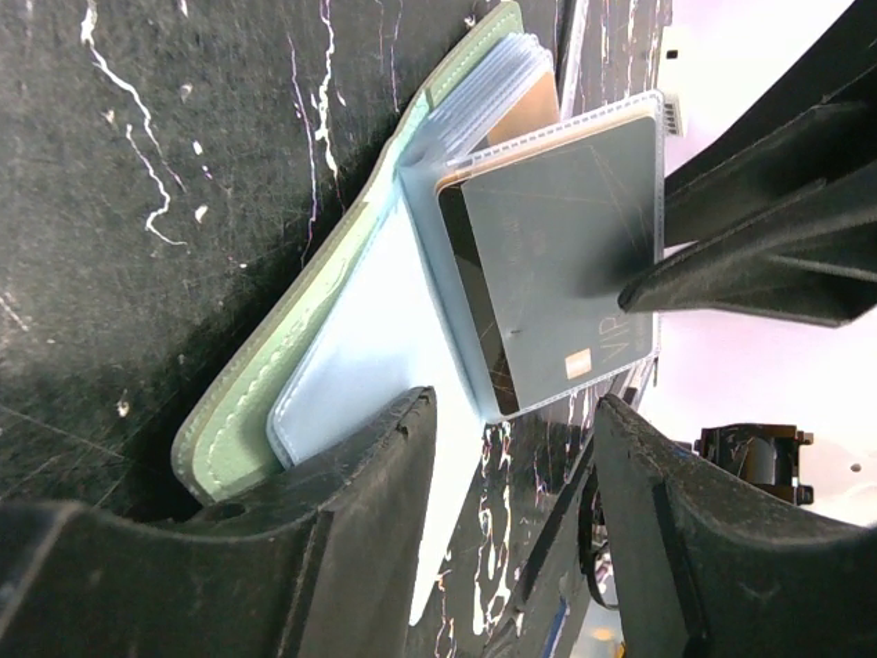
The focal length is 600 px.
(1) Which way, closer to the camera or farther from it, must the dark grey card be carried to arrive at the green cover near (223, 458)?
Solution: closer
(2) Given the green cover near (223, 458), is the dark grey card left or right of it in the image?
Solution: right
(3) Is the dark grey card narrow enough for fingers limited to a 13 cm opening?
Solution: Yes
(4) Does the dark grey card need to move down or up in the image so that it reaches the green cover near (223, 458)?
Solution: down
